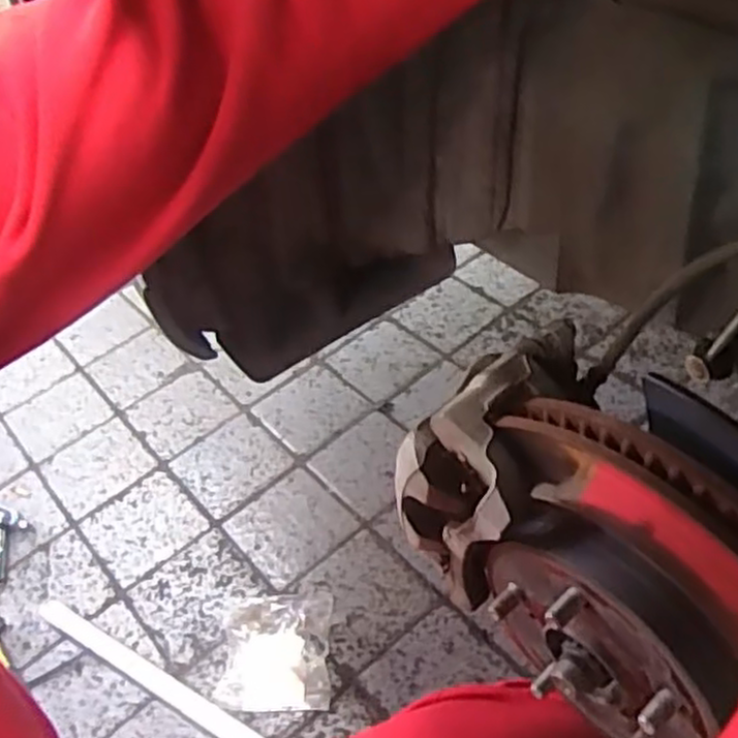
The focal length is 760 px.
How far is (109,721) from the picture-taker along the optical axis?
0.89 m

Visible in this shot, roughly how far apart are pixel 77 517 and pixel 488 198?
29.46 inches

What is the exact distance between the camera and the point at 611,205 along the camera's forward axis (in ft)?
2.36

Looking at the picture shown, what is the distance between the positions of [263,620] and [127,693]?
179 mm

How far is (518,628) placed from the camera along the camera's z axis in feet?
1.61

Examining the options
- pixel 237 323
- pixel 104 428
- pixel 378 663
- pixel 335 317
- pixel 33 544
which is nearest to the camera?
pixel 237 323

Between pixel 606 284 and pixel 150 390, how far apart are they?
79.2 centimetres

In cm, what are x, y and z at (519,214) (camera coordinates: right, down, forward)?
(14.8, -15.2, 74.4)

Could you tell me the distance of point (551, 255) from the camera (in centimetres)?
77.5

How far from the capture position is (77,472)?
1142 millimetres

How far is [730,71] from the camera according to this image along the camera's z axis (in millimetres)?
537

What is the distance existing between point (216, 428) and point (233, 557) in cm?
24.0

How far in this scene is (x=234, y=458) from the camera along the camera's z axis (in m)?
1.15

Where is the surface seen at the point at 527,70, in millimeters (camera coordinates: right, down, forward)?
(136, -256, 648)

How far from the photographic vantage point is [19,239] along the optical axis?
0.839 ft

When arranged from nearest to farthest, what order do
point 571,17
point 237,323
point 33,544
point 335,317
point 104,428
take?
point 571,17 → point 237,323 → point 335,317 → point 33,544 → point 104,428

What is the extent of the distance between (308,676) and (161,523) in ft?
1.03

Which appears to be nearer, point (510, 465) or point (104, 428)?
point (510, 465)

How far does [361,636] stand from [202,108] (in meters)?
0.78

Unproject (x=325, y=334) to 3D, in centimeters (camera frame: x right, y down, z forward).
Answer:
(-4.6, -3.6, 79.2)

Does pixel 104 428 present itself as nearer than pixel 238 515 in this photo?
No

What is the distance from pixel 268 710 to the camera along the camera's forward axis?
0.87 meters
